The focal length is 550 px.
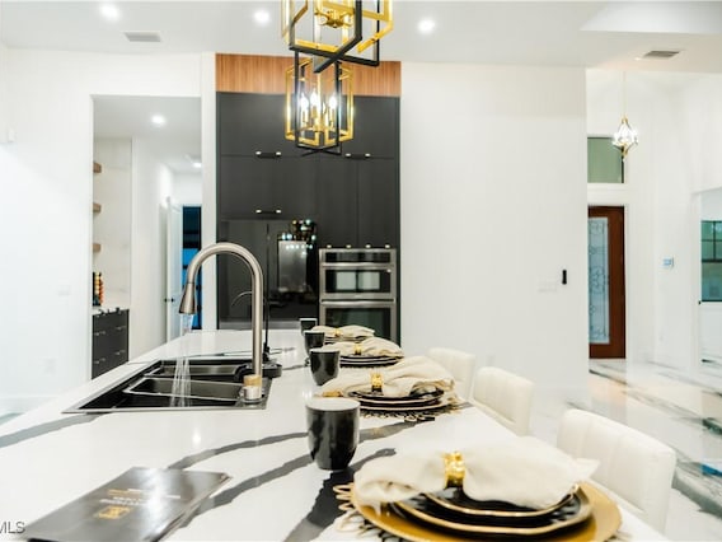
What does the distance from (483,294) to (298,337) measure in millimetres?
3073

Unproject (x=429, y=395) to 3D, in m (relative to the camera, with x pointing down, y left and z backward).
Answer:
(0.27, -0.15, -1.19)

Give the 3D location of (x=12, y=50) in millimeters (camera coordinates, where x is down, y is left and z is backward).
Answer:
(-1875, 2967, -4561)

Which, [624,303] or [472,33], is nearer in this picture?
[472,33]

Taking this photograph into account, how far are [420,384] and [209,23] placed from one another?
154 inches

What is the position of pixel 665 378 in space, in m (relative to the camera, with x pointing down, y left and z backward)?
(1.20, -3.39, -6.22)

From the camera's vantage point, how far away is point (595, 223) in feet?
25.5

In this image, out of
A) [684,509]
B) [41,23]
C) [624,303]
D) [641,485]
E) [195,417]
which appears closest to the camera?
[641,485]

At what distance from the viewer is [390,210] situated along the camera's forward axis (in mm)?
4765

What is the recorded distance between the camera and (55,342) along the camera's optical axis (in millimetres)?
4696

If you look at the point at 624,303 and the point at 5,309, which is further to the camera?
the point at 624,303

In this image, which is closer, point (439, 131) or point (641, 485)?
point (641, 485)

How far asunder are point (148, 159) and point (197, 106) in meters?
1.96

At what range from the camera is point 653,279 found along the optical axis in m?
7.49

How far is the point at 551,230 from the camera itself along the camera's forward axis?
209 inches

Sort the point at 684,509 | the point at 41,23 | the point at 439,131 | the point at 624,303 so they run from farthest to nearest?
the point at 624,303 > the point at 439,131 > the point at 41,23 > the point at 684,509

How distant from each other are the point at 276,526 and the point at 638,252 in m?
7.97

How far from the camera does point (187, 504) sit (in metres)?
0.64

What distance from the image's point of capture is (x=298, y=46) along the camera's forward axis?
1.54 m

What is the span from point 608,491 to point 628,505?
5 cm

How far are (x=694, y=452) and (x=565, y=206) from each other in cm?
253

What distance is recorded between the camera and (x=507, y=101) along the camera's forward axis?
5283 mm

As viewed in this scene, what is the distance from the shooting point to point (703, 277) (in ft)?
26.4
